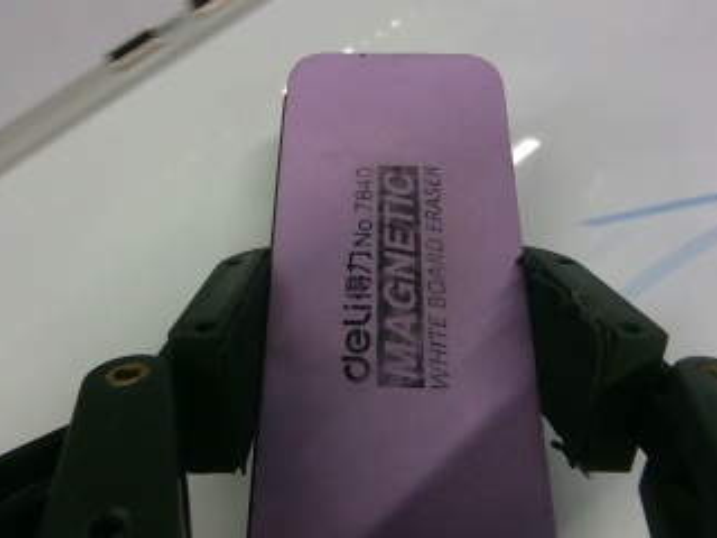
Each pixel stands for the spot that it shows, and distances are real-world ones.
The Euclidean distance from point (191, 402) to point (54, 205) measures 0.116 m.
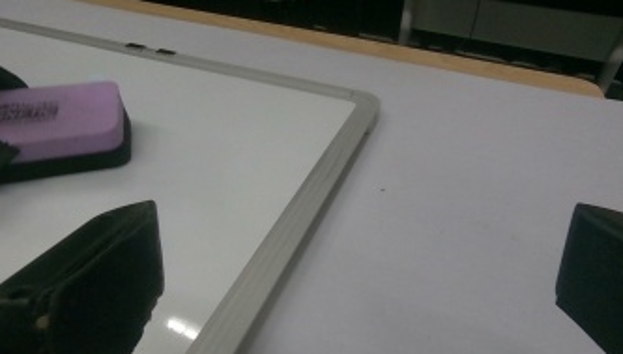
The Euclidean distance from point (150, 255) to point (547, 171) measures 0.258 m.
